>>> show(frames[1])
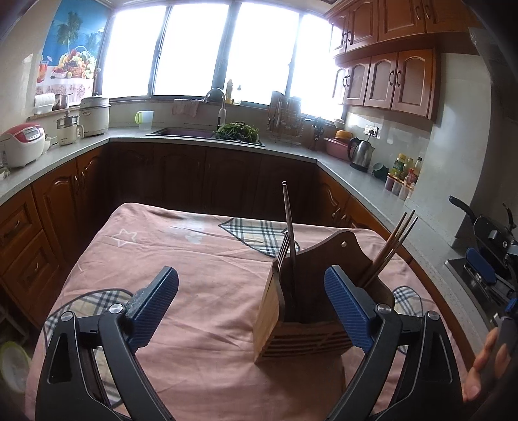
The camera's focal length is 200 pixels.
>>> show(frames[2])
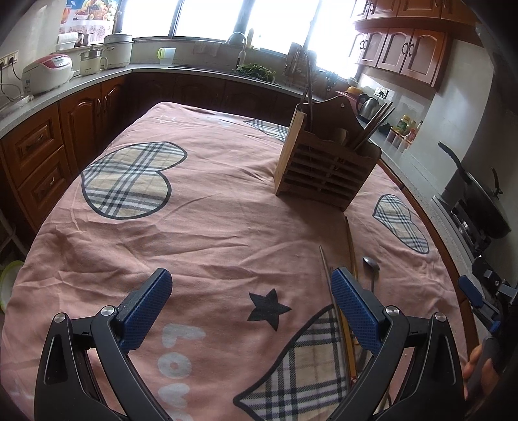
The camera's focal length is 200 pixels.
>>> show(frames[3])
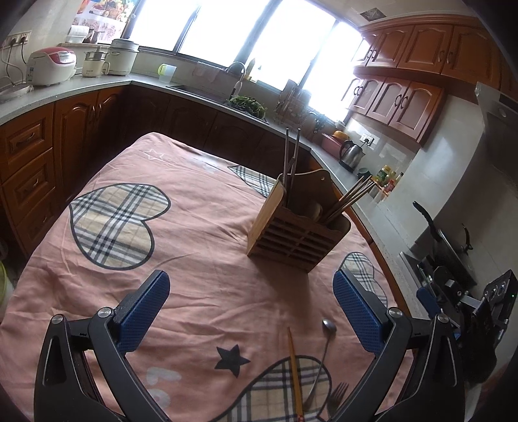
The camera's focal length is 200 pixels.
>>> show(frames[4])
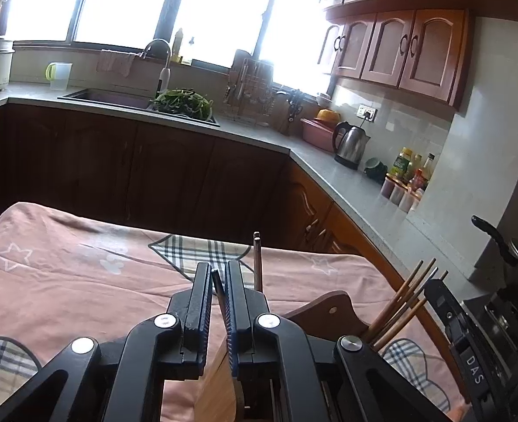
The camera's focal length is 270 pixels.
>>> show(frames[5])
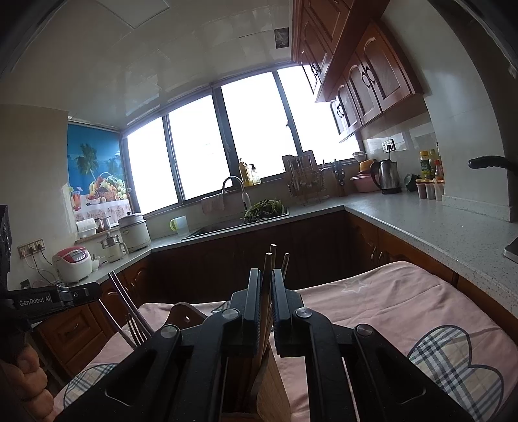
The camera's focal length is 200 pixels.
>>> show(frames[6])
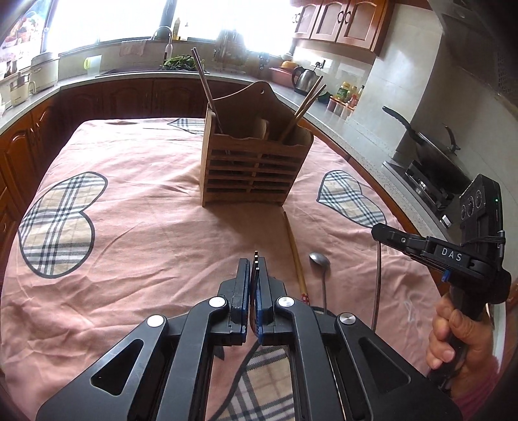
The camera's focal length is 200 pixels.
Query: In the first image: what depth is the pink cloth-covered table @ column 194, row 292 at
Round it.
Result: It's roughly 30 centimetres from the lens.
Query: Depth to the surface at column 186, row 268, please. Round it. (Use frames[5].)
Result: That's 133 centimetres.
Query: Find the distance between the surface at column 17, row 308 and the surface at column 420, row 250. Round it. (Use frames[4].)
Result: That's roughly 92 centimetres.
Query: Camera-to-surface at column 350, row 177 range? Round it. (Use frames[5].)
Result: Approximately 150 centimetres.
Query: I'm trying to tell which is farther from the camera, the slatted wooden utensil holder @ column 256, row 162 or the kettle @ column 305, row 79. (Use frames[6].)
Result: Looks like the kettle.
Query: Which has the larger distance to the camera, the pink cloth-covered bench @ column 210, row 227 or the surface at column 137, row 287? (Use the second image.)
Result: the pink cloth-covered bench @ column 210, row 227
